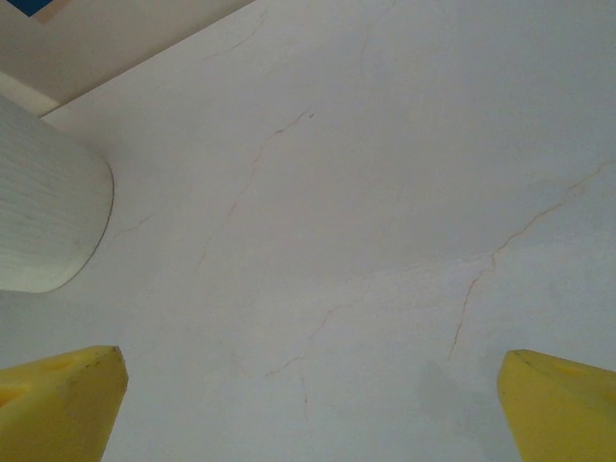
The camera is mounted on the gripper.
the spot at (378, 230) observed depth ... 13.3 inches
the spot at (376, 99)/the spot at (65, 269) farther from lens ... The spot at (65, 269)
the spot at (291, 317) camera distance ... 13.7 inches
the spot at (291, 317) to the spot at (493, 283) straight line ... 6.8 inches
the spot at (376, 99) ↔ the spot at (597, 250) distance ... 9.1 inches
